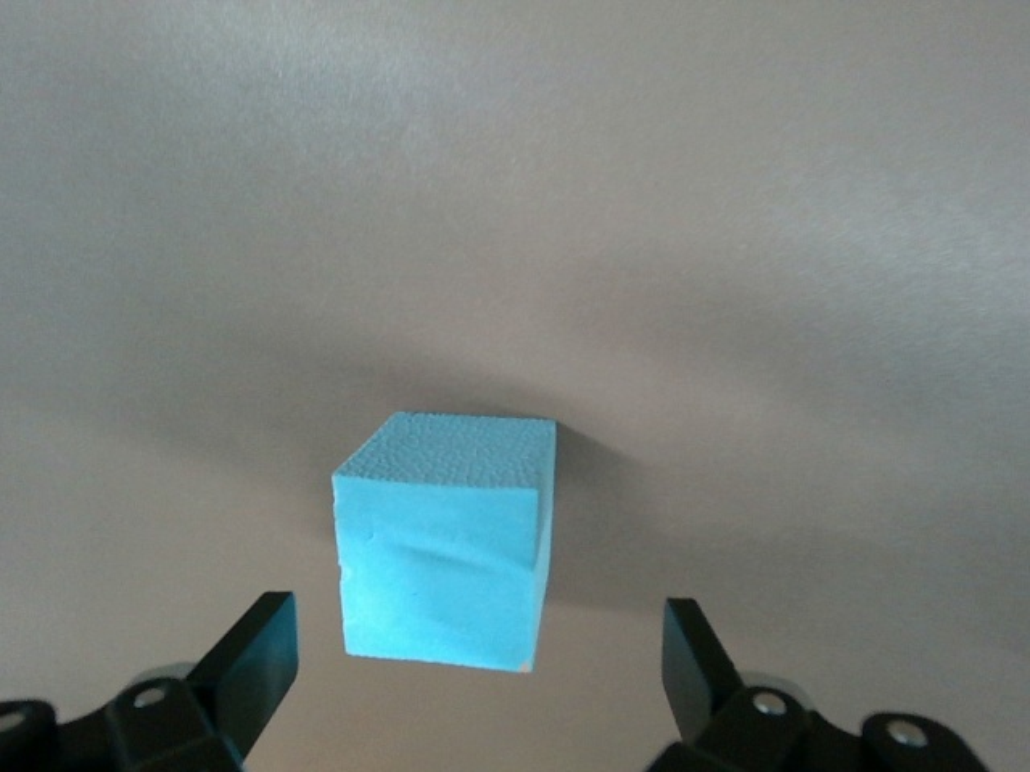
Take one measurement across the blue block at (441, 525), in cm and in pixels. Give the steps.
Actual size ≈ 8.0 cm
Edge pixels: (434, 661), (447, 415)
Apparent size = sqrt((447 - 434)^2 + (661 - 415)^2) = 246 px
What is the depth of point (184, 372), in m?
0.234
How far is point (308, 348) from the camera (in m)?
0.225
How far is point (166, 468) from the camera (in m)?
0.248
